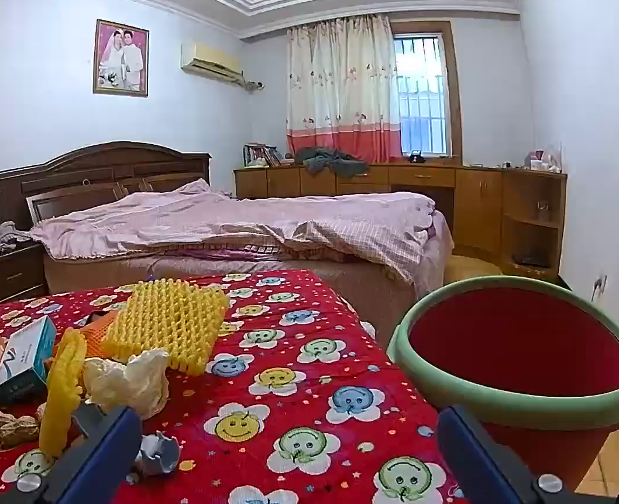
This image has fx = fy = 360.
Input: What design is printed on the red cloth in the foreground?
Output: Smiley-faced flowers
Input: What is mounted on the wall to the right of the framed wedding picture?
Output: An air conditioner is mounted on the wall to the right of the picture.
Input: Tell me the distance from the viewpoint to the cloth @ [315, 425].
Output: From the viewpoint of this photo, the cloth @ [315, 425] is 190 millimeters away.
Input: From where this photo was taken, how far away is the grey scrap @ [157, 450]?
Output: Along the camera's viewing axis, the grey scrap @ [157, 450] is 146 millimeters out.
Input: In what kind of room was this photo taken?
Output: It was taken in a bedroom.
